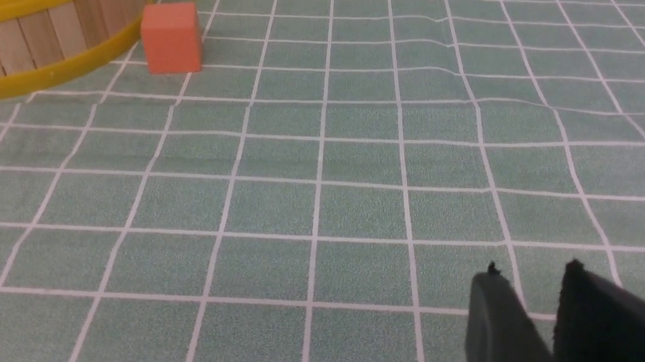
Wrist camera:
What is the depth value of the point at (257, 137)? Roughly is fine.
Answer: 0.34 m
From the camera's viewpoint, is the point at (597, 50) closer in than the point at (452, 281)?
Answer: nope
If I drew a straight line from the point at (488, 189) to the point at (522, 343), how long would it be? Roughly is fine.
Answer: 0.21 m
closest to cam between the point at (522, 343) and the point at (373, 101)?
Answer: the point at (522, 343)
